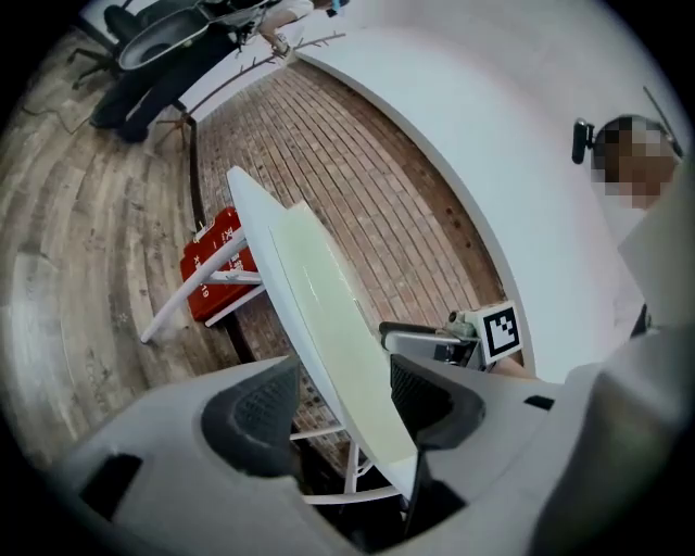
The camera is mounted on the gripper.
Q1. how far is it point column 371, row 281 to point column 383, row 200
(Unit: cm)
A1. The distance is about 40.8cm.

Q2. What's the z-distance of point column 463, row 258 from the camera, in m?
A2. Point column 463, row 258 sits about 0.698m away.

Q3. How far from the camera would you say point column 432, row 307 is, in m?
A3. The camera is 0.704m from point column 432, row 307.

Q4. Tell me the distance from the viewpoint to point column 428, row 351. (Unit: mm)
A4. Approximately 173mm.

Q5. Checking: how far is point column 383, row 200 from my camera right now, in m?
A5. Point column 383, row 200 sits about 0.762m away.

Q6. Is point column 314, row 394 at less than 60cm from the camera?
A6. No

